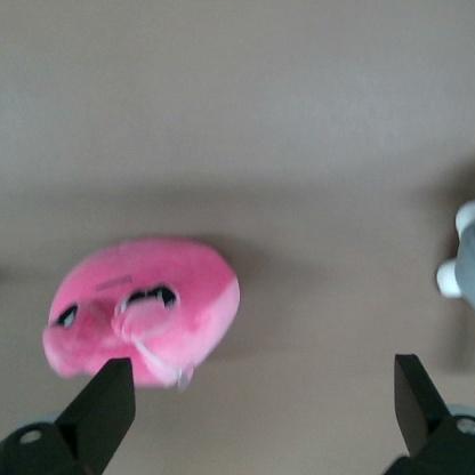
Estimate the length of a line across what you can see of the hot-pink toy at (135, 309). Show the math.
Physical span ≈ 16.5 cm
Opposite edges: (54, 299), (232, 321)
Apparent span = √((232 − 54)² + (321 − 299)²) = 179 px
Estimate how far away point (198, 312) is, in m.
0.40
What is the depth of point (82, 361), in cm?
34.6
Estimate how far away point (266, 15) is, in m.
0.48
